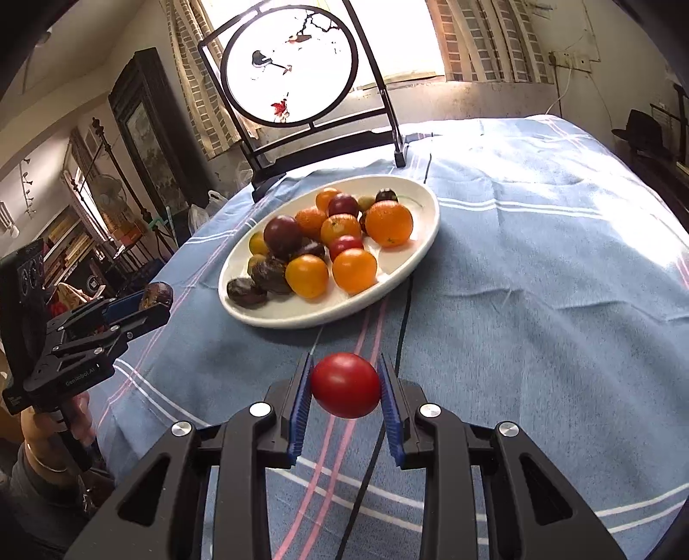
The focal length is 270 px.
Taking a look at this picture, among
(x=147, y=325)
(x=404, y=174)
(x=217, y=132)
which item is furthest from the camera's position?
(x=217, y=132)

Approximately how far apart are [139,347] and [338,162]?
1.804 ft

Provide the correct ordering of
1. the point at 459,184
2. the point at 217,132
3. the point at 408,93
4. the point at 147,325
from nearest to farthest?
1. the point at 147,325
2. the point at 459,184
3. the point at 408,93
4. the point at 217,132

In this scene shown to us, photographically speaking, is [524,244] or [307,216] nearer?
[524,244]

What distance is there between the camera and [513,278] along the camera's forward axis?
0.18m

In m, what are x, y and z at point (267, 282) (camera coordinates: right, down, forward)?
(-0.076, -0.011, 0.246)

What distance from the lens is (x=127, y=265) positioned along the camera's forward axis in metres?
2.69

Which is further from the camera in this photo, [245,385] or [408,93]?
[408,93]

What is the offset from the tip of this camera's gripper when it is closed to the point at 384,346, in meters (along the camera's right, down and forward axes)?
(0.026, 0.002, 0.059)

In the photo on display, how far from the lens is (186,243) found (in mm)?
513

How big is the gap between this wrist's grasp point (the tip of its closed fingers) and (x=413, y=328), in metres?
0.08

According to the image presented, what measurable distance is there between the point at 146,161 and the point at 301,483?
2089 mm

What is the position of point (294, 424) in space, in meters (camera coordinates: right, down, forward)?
(-0.016, 0.041, 0.075)

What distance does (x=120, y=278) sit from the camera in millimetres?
2756

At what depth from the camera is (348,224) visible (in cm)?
26.2

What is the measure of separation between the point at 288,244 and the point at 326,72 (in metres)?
0.41

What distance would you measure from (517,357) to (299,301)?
19.0 cm

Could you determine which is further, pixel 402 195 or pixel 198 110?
pixel 198 110

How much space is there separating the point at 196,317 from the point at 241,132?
1.539ft

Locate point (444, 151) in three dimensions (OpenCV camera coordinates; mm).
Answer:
(184, -267, 424)

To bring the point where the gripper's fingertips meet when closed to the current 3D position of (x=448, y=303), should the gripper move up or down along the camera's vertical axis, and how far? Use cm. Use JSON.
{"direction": "up", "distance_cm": 2.9}

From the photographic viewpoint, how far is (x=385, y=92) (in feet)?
1.28

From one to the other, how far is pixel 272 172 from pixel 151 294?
1.634ft

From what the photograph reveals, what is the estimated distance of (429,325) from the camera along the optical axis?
0.609 feet

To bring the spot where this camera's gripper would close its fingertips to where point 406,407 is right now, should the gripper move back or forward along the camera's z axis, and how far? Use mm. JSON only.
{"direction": "back", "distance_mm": 48}

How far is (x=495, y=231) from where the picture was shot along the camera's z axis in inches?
9.10

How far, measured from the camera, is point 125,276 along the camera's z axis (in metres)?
2.79
